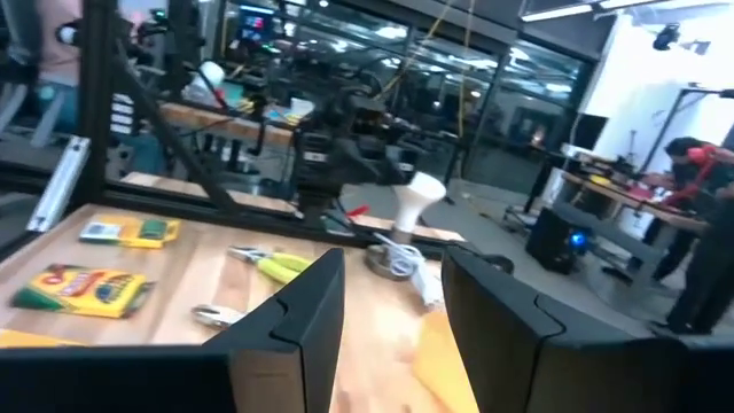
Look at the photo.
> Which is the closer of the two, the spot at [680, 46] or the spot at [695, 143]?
Pretty sure it's the spot at [695, 143].
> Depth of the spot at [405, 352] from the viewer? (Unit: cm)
46.1 centimetres or so.
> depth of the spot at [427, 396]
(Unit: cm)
Approximately 40.1 centimetres.
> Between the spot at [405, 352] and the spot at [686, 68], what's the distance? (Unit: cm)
My estimate is 487.8 centimetres.
